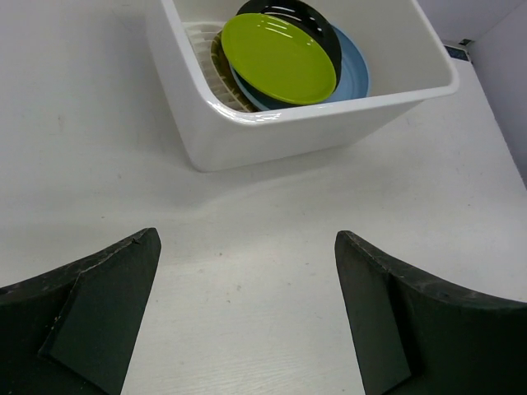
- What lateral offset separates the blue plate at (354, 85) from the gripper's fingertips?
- 0.139 meters right
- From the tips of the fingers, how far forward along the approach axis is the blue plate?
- 0.329 meters
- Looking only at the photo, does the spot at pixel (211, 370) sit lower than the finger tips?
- yes
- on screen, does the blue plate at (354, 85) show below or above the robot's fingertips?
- above
